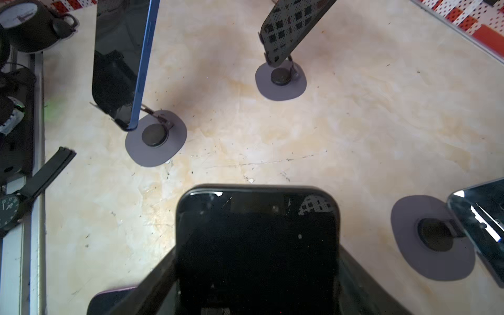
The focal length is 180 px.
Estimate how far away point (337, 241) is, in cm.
7.8
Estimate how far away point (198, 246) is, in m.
0.076
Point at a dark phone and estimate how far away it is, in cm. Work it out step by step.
Pixel: (258, 236)
Opposite edges: (176, 249), (338, 249)
Apparent span = 338 - 176 = 162 px
Actual span: about 7.1 cm
Distance = focal length * actual span / apparent span = 180 * 7.1 / 162 = 7.9 cm
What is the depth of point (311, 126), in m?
0.258
